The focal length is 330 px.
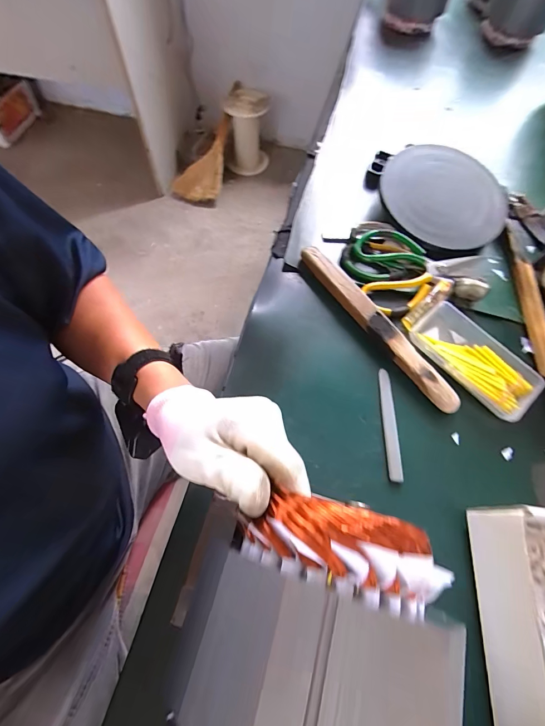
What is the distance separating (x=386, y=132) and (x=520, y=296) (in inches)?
22.91

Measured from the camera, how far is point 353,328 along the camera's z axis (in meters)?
0.435

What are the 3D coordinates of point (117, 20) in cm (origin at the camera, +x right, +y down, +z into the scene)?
(-53.9, -119.0, 112.7)

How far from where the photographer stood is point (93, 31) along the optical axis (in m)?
1.212

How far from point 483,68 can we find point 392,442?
1.017 meters

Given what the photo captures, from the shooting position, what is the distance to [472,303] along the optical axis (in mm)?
461

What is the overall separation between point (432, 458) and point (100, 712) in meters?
0.507

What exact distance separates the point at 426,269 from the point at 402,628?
0.440 meters

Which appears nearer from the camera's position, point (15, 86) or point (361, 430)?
point (361, 430)

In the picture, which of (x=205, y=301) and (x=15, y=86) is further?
(x=15, y=86)

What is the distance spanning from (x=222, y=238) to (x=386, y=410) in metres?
1.347

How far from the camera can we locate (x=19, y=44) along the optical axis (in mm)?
1332

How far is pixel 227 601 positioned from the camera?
0.576ft

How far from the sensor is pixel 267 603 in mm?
170

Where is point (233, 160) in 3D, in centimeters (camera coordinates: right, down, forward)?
(-20.5, -106.5, 171.6)

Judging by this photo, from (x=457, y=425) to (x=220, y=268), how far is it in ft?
3.896

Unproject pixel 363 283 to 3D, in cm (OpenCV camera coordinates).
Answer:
(13.0, -11.5, 47.0)

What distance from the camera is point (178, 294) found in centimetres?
139.0

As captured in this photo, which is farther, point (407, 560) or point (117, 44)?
point (117, 44)

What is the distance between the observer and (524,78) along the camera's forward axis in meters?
0.798

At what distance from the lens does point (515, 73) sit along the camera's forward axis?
0.804m

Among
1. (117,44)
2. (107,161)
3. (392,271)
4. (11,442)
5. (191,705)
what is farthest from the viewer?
(107,161)

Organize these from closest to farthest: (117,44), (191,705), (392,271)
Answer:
(191,705) → (392,271) → (117,44)
